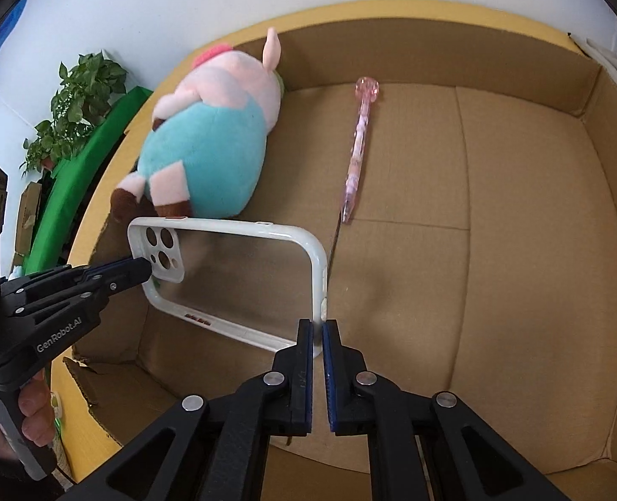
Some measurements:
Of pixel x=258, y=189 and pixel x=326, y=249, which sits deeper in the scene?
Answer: pixel x=258, y=189
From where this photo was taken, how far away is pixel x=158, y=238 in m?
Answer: 0.160 meters
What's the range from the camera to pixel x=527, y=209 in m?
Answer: 0.136 meters
